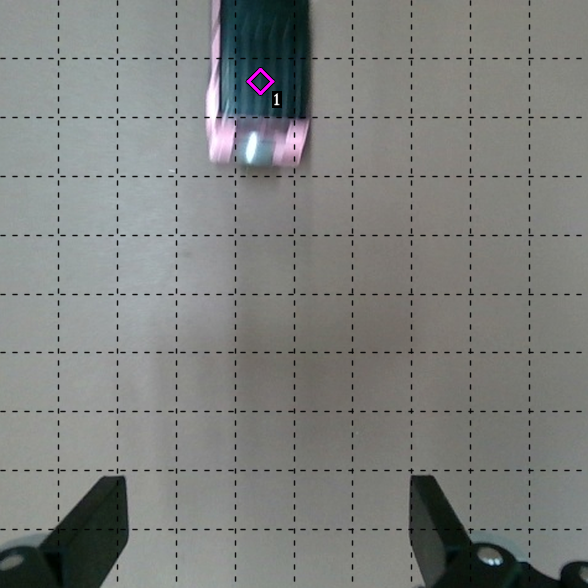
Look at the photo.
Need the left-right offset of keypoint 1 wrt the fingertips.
left 10 mm
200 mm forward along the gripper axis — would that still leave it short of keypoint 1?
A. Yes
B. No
B
